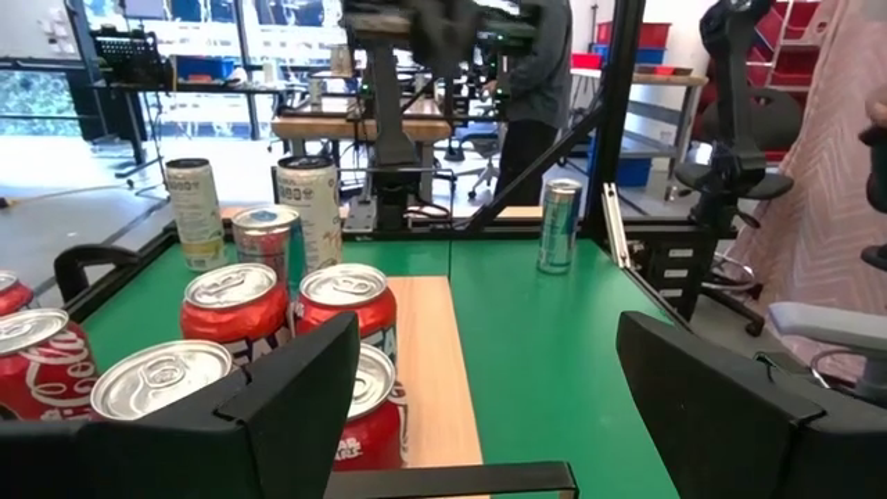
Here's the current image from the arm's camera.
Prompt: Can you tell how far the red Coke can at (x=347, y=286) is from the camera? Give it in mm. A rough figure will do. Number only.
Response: 289

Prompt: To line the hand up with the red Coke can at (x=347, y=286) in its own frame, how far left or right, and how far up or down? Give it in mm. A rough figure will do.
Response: left: 75 / down: 63

